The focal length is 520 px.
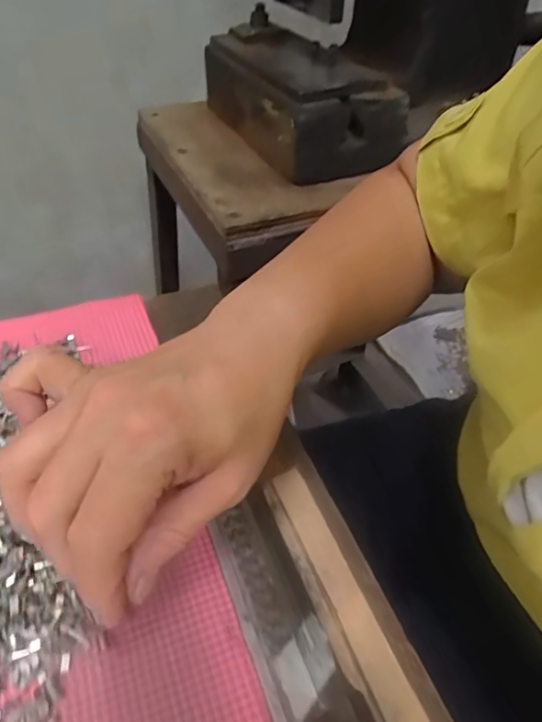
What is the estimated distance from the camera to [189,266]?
0.86 metres

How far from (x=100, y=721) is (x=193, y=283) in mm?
730

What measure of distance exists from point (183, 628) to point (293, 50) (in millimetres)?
561

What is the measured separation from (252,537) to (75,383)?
10.7 centimetres

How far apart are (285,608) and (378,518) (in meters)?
0.26

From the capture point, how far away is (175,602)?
0.23 meters

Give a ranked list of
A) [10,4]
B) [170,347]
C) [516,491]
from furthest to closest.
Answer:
[10,4], [516,491], [170,347]

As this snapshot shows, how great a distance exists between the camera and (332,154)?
50.9 cm

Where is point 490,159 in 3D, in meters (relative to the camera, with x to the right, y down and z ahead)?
(0.116, -0.106, 0.275)

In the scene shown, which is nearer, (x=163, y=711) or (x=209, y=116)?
(x=163, y=711)

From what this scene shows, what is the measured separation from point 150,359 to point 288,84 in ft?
1.32

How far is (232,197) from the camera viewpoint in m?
0.49

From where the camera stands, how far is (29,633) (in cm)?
21.4

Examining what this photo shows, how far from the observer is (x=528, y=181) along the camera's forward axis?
20.4 cm

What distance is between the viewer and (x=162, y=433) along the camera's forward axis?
0.17 m

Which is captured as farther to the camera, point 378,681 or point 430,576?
point 430,576

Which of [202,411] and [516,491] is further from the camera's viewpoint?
[516,491]

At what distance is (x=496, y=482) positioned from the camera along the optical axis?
24.9 cm

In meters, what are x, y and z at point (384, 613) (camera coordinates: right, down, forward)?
(0.052, 0.116, 0.239)

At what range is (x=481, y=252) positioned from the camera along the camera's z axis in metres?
0.30

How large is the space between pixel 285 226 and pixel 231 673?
0.37m

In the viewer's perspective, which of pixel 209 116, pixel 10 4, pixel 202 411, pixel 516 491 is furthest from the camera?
pixel 10 4

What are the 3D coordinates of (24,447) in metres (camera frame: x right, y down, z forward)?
(-0.090, 0.032, 0.191)
